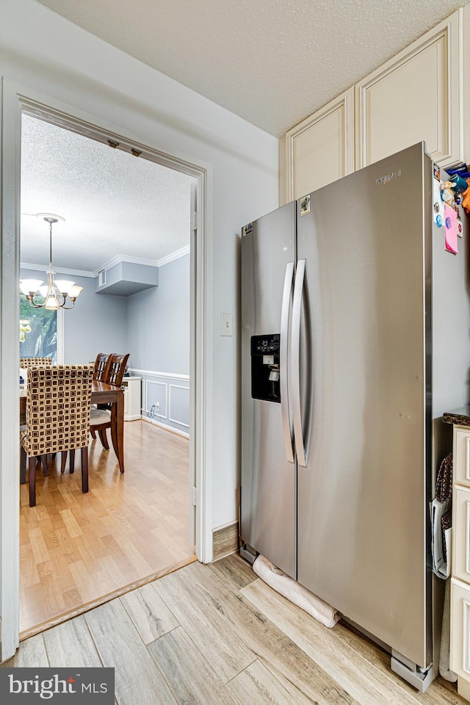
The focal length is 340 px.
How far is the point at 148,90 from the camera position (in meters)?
1.60

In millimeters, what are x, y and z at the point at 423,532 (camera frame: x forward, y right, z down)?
(1077, 595, 567)

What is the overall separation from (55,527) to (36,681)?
1163 mm

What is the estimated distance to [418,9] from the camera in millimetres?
1323

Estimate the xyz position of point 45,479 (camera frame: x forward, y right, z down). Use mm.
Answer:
(3045, -1695, 1131)

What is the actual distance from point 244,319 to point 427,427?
1.03 m

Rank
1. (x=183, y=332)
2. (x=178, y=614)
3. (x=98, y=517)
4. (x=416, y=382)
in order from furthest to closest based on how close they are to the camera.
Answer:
1. (x=183, y=332)
2. (x=98, y=517)
3. (x=178, y=614)
4. (x=416, y=382)

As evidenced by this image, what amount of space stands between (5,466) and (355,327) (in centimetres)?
137

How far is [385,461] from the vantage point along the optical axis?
3.84 ft

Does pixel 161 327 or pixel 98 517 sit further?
pixel 161 327

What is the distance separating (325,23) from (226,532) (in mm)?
2405

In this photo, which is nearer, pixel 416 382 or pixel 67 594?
pixel 416 382

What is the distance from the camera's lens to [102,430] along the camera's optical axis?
3.72 meters

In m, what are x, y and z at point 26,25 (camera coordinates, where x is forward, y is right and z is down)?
(1.28, -0.78, -1.23)

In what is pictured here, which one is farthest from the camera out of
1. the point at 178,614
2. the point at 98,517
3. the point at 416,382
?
the point at 98,517

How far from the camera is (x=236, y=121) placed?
76.1 inches

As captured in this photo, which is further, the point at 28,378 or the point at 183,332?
the point at 183,332

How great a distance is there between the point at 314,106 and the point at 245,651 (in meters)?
2.54

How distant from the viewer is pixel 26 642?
1301 millimetres

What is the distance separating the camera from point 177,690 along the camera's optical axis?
44.2 inches

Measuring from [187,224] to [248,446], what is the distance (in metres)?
2.80

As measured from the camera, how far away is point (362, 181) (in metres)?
1.24

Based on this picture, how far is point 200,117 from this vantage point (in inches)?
70.3
